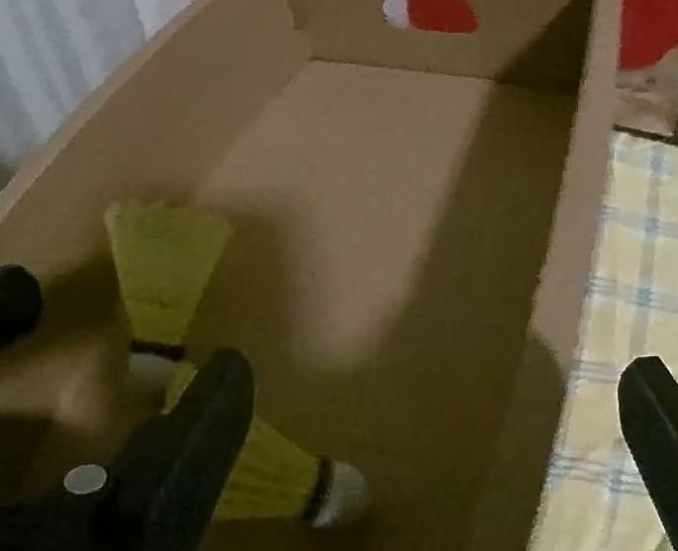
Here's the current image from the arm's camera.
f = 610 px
Measured in 3D, the distance from the point at column 584, row 146 to the point at column 516, row 61 is 18.0 cm.
Measured from the camera, the point at column 516, row 61 is 35.4 cm away.
The camera is separated from the point at column 238, row 29 by 35.3 cm.
Looking through the camera, the point at column 25, row 60 is about 34.1 cm away.
